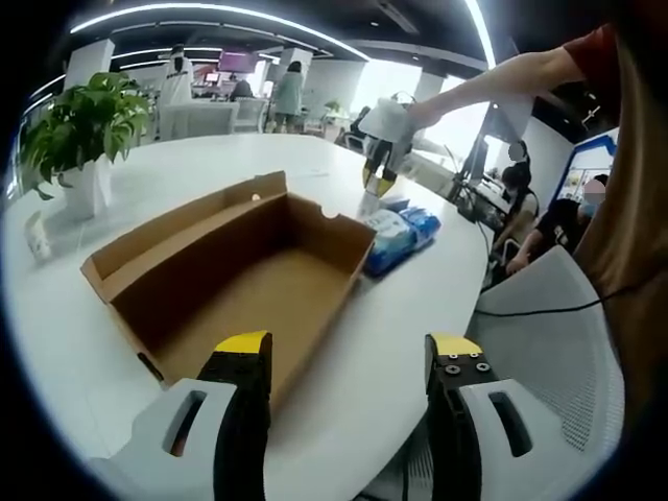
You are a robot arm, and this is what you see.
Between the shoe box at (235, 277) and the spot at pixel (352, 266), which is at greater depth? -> spot at pixel (352, 266)
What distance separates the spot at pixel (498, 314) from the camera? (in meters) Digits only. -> 0.31
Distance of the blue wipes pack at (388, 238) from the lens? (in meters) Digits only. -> 0.35
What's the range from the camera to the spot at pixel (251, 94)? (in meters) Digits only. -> 2.41
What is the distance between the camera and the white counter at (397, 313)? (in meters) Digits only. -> 0.31
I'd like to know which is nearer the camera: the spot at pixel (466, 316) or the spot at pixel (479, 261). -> spot at pixel (466, 316)
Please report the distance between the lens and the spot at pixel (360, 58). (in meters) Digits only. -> 4.50
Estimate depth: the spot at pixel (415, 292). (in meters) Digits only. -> 0.36
